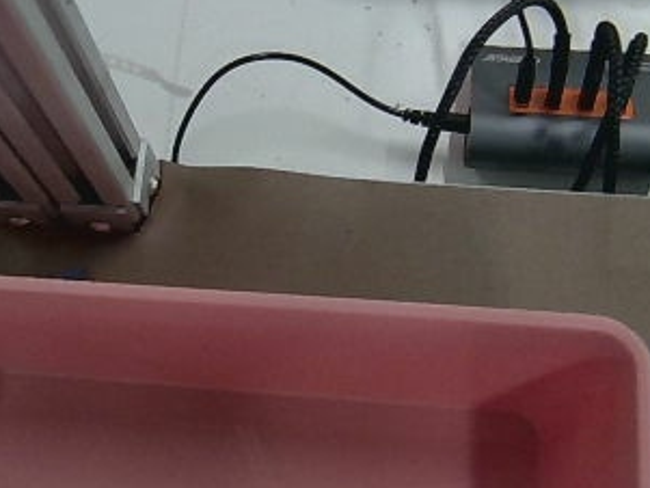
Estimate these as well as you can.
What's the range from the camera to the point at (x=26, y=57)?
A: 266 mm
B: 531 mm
A
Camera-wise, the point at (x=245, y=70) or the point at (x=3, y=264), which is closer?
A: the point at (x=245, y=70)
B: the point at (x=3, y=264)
B
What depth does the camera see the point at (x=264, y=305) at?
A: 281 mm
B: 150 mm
A
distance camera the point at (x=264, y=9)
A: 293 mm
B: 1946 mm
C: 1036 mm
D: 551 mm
D
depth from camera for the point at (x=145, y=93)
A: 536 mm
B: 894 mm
A
